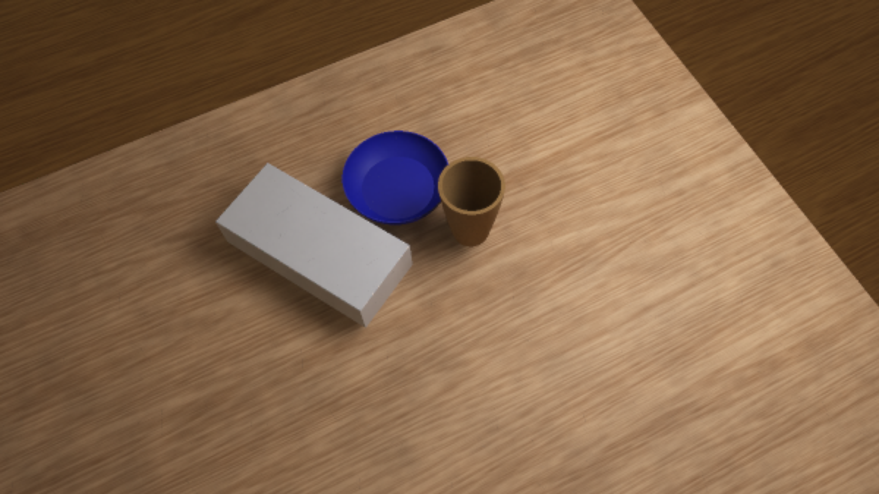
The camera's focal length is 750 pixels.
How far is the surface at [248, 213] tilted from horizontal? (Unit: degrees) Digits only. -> 0
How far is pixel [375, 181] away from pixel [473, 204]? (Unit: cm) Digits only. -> 12.2
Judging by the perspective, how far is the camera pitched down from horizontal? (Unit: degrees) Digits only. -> 63
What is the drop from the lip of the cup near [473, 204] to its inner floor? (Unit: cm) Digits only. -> 9.3
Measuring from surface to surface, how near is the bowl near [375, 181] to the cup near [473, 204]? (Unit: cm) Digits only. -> 1.2
